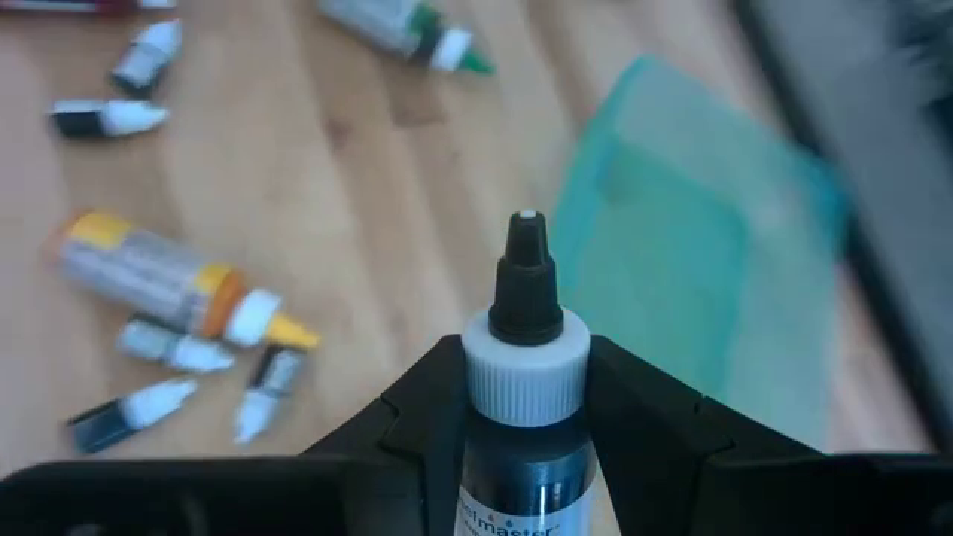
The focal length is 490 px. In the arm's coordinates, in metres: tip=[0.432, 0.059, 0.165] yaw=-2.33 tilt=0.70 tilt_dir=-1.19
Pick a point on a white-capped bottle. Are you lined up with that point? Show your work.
White-capped bottle: at (524, 390)
Spot straight below the gripper: (524, 353)
Offset right in the picture ≈ -0.007 m
Offset up in the picture ≈ -0.008 m
Picture right, in the arm's axes = (cos(yaw), sin(yaw)) = (cos(-2.33), sin(-2.33)) = (-0.688, -0.725)
Picture up, in the arm's axes = (-sin(yaw), cos(yaw)) = (0.725, -0.688)
Move = offset right × picture right + offset up × picture up = -0.007 × (-0.688, -0.725) + (-0.008) × (0.725, -0.688) = (-0.001, 0.011) m
Target = tip + move = (0.432, 0.059) + (-0.001, 0.011) = (0.431, 0.070) m
Distance to move = √((-0.001)² + 0.011²) = 0.011 m
Lined up (within 0.02 m)? 0.011 < 0.02, so yes
